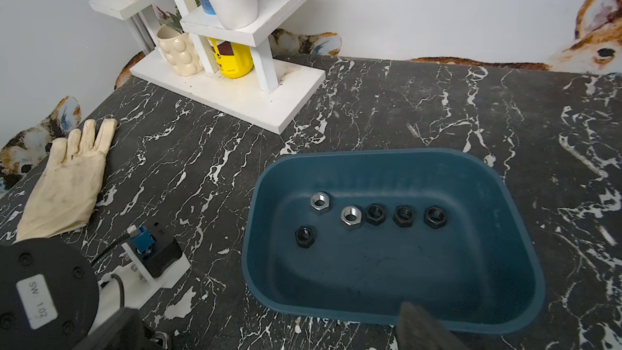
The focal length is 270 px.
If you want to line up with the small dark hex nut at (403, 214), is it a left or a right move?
right
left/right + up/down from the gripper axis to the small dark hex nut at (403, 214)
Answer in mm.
right by 154, down by 105
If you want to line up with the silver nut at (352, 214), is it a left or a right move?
right
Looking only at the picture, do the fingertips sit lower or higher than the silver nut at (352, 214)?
lower
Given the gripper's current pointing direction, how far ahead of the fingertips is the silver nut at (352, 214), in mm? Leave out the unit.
214
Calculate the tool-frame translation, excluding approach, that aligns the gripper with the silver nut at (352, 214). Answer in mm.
right by 97, down by 114
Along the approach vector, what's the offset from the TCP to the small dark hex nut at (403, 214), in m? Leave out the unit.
0.202
